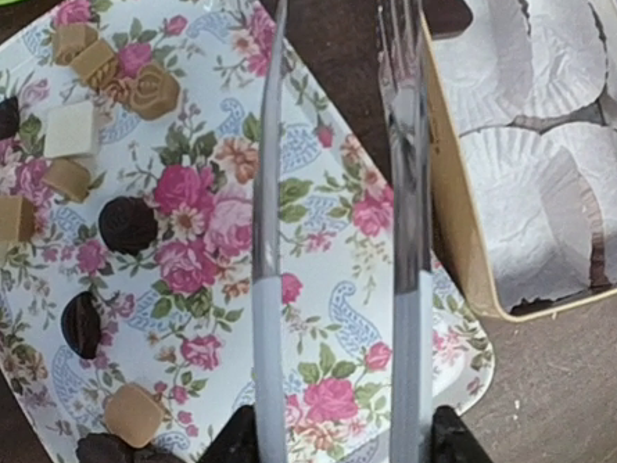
Quick one: fingertip distance to the light brown chocolate at (11, 221) (m)?
0.194 m.
Along the tool's pointing axis, how far past the tip is the floral tray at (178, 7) (m)?
0.198 m.
What is the up/down distance the TCP must travel in the tool frame to align with the tan chocolate at (67, 176) (m)?
Up by 0.009 m.
Sideways adjustment for the floral tray (m)?
Left by 0.095 m.
Is the gripper going to be short of the tan chocolate at (67, 176) even after moving 0.05 m in the direction it points? Reply YES or NO.
YES.
